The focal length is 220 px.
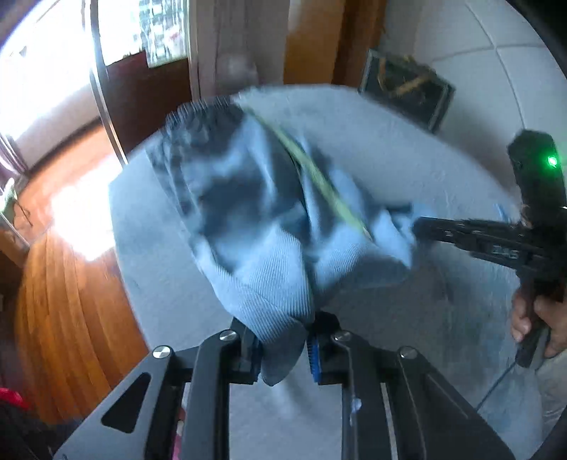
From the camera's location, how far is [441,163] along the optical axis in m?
0.426

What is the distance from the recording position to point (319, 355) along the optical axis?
75 millimetres

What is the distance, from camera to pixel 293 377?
17.3 cm

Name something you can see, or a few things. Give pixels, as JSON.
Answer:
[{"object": "wooden floor", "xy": [60, 290]}, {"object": "blue garment", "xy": [269, 226]}]

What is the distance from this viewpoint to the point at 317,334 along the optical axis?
3.34 inches

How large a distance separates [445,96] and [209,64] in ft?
4.390

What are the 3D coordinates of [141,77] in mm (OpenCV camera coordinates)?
(-934, -1065, 902)

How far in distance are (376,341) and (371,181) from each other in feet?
0.852

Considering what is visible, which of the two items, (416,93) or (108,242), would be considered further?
(108,242)

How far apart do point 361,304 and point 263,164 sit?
202 millimetres

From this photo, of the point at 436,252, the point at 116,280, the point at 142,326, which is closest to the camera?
the point at 142,326

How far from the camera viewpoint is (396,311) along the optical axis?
0.686 ft

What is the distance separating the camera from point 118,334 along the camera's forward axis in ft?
2.732

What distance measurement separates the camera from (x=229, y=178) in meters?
0.259

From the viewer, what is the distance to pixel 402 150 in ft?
1.384

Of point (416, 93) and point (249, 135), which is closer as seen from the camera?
point (249, 135)

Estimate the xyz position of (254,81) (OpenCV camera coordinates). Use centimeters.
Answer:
(-17.9, -96.6, 107.5)

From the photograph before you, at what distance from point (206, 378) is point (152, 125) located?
69.25 inches
